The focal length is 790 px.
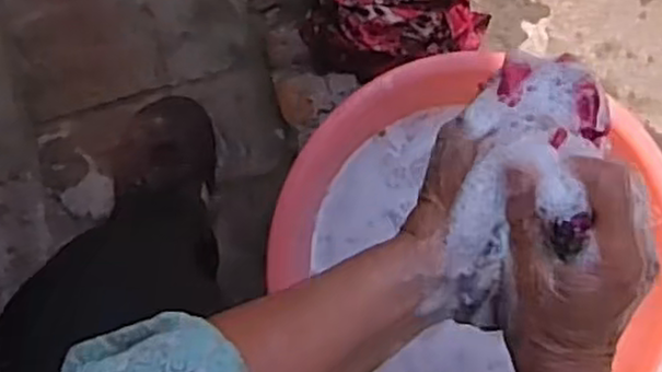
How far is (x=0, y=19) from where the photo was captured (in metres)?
0.838

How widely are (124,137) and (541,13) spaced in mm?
494

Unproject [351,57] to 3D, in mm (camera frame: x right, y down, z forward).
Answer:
(21, -132, 800)

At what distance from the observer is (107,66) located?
832mm

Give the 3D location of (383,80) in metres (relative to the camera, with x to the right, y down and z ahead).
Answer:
(0.048, -0.096, 0.710)

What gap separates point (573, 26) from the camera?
3.010 feet

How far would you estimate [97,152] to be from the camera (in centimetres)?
82.8

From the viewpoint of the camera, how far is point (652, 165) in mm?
694

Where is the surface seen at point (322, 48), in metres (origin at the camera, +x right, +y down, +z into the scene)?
(-0.009, -0.144, 0.822)

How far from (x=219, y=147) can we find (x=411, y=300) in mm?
482

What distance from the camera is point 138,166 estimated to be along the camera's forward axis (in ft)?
2.548

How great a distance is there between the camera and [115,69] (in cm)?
83.2

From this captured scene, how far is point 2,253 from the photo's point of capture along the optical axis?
82.6 centimetres

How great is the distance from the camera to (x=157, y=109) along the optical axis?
804 mm

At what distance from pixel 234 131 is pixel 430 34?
8.89 inches

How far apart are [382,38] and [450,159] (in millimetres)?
409

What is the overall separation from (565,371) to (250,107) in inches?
20.48
